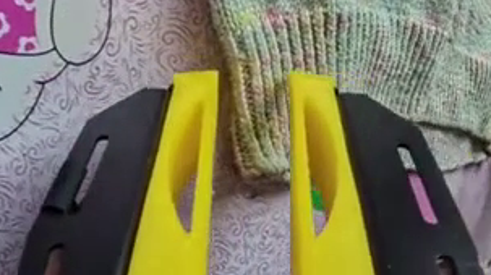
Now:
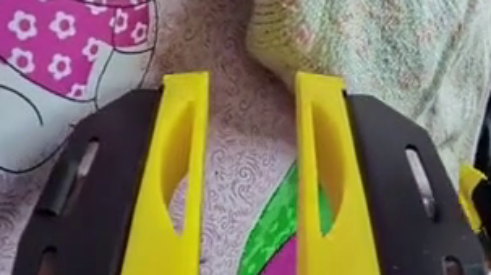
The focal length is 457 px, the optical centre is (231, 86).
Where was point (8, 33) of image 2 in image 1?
out of view
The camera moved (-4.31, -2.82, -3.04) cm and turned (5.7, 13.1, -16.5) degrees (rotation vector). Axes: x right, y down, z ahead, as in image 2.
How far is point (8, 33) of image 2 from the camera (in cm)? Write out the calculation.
In image 1: out of view, so can't triangulate
Estimated depth: about 14.1 cm
